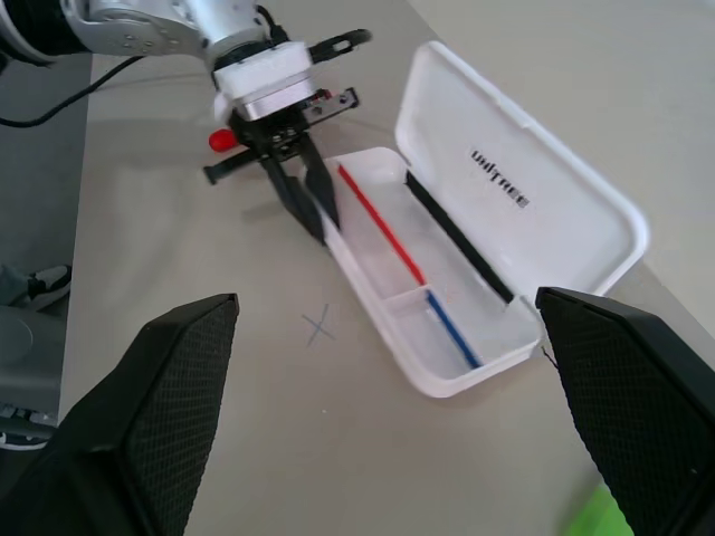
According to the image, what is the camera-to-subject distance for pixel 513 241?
0.976 feet

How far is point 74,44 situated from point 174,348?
0.328 m

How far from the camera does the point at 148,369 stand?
6.5cm

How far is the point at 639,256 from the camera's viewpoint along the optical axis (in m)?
0.224

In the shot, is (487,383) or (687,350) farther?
(487,383)

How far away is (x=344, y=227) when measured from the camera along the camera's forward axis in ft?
1.108

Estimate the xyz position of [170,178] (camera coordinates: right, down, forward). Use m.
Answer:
(-0.148, -0.074, 0.360)

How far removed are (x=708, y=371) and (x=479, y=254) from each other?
0.851ft

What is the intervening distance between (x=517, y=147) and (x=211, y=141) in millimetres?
237

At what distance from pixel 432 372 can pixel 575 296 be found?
0.191 metres

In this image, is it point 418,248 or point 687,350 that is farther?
point 418,248

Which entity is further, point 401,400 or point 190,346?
point 401,400

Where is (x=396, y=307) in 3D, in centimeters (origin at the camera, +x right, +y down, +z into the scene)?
(3.0, 2.6, 29.6)

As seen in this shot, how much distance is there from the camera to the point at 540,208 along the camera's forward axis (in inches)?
10.64

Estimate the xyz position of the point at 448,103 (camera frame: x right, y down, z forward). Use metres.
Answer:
(0.070, -0.118, 0.315)

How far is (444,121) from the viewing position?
1.067 ft

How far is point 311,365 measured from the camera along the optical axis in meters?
0.271

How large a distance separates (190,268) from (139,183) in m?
0.103

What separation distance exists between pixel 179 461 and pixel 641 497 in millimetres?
72

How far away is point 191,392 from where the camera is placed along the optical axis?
74mm

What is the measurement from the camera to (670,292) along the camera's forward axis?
1.014ft
